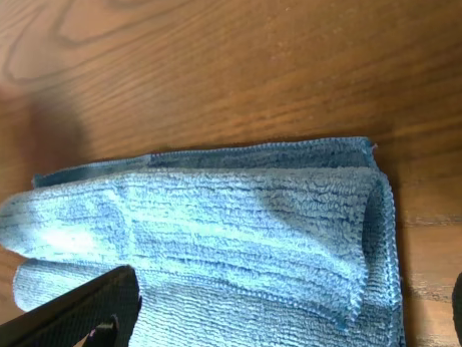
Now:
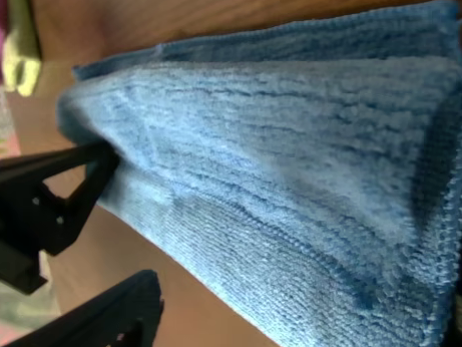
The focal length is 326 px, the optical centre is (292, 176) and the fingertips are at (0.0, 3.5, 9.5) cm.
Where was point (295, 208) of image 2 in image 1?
[277, 271]
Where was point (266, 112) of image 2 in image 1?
[264, 200]
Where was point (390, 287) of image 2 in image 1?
[358, 309]
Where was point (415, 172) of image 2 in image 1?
[363, 228]
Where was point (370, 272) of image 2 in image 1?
[342, 303]
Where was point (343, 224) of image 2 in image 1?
[317, 275]
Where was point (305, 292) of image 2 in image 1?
[295, 334]
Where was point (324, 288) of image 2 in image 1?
[314, 325]
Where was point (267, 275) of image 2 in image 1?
[255, 333]
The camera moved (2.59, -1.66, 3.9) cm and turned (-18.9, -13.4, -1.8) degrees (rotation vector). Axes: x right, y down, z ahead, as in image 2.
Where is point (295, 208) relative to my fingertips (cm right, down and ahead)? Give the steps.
In image 1: (277, 271)
Lens distortion: small
Corrected for the turn = (277, 271) rotated by (18.9, 13.4, 1.8) degrees = (352, 162)
Disparity in x = 352 − 295 = 57 px
Pixels from centre = 352 − 292 = 60 px
Depth = (focal length × move right − pixels from centre × move ahead) ÷ disparity = (326 × 2.59 − 60 × 3.9) ÷ 57 = (844.34 − 234) ÷ 57 = 610.34 ÷ 57 = 10.7 cm
Right of the camera = (x − centre x) × depth ÷ focal length = (295 − 292) × 10.7 ÷ 326 = 0.1 cm
Down from the camera = (y − centre y) × depth ÷ focal length = (208 − 176) × 10.7 ÷ 326 = 1.1 cm
From the fingertips = (right, down, depth) − fingertips = (0.1, 1.1, 10.7) − (0.0, 3.5, 9.5) = (0.1, -2.4, 1.2) cm
Is that point where the fingertips would close? no
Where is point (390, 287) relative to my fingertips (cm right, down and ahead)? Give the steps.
In image 1: (358, 309)
Lens distortion: small
Corrected for the turn = (358, 309) rotated by (18.9, 13.4, 1.8) degrees = (432, 203)
Disparity in y = 203 − 287 = -84 px
Pixels from centre = 203 − 176 = 27 px
Depth = (focal length × move down − pixels from centre × move ahead) ÷ disparity = (326 × (-1.66) − 27 × 3.9) ÷ (-84) = (-541.16 − 105.3) ÷ (-84) = -646.46 ÷ (-84) = 7.7 cm
Right of the camera = (x − centre x) × depth ÷ focal length = (390 − 292) × 7.7 ÷ 326 = 2.3 cm
Down from the camera = (y − centre y) × depth ÷ focal length = (287 − 176) × 7.7 ÷ 326 = 2.6 cm
From the fingertips = (right, down, depth) − fingertips = (2.3, 2.6, 7.7) − (0.0, 3.5, 9.5) = (2.3, -0.9, -1.8) cm
Is that point where the fingertips would close? maybe
